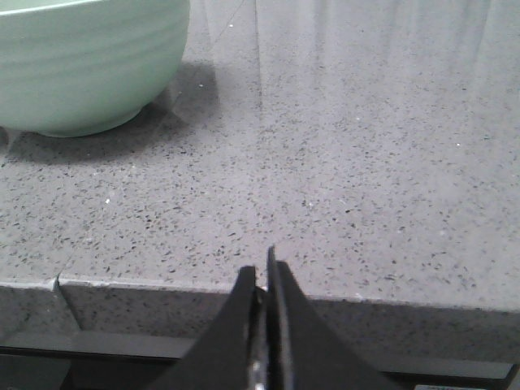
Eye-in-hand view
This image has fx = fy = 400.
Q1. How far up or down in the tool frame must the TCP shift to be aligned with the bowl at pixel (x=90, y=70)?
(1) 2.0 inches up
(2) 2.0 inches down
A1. 1

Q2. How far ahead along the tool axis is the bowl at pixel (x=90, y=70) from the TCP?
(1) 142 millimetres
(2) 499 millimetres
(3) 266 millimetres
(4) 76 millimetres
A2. 1

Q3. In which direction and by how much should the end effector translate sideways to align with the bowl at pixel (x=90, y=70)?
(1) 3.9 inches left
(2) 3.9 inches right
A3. 1

